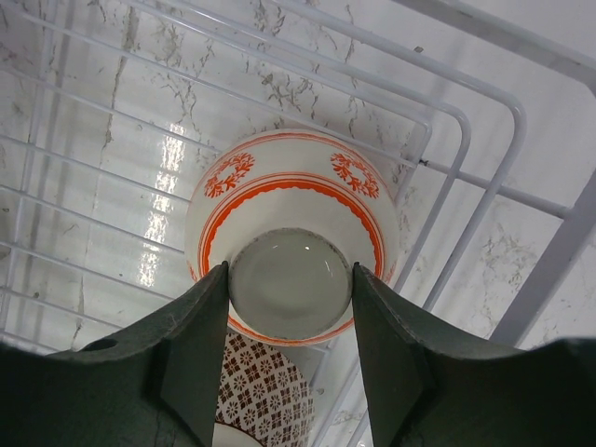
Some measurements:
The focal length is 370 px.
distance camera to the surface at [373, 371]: 11 centimetres
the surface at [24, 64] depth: 20 centimetres
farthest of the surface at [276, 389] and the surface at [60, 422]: the surface at [276, 389]
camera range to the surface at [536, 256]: 22 centimetres
